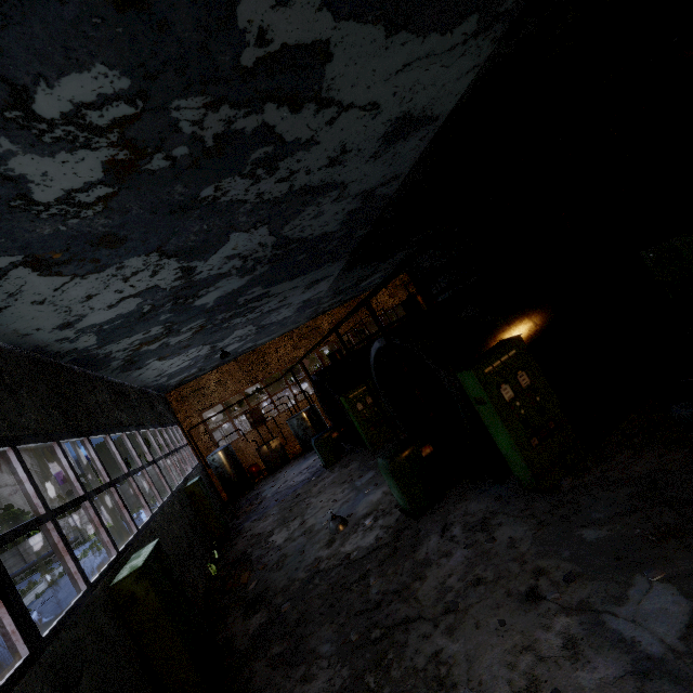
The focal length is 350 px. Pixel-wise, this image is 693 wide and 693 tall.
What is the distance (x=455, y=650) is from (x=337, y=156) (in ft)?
24.6

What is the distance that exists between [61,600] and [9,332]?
21.4 m

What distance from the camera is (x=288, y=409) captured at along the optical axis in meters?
21.5

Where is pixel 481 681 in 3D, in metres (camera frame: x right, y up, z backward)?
(1.43, -3.56, -3.68)

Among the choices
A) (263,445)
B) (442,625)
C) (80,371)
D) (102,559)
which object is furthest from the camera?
(102,559)

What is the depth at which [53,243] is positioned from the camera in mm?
4543

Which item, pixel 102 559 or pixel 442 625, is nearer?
pixel 442 625

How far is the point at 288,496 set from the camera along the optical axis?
13812 millimetres

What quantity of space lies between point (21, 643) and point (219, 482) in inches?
641

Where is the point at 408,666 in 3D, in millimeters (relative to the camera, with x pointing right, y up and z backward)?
(771, -3961, -4289)

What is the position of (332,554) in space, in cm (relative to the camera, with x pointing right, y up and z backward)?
(-30, -467, -776)

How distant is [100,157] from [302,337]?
1891cm

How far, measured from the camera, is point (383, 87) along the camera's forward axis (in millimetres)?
5160

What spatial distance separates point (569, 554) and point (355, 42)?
6.97m

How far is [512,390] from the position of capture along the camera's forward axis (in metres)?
6.10

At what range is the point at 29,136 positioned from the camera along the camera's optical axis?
10.4 ft

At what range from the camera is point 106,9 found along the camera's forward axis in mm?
2635

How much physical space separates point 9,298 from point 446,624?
301 inches

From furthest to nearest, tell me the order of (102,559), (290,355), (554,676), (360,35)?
1. (102,559)
2. (290,355)
3. (360,35)
4. (554,676)

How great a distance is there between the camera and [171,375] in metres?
15.8

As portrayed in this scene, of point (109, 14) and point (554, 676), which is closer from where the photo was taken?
point (109, 14)

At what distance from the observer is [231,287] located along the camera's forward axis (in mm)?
9492

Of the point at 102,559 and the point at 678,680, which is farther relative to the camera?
the point at 102,559
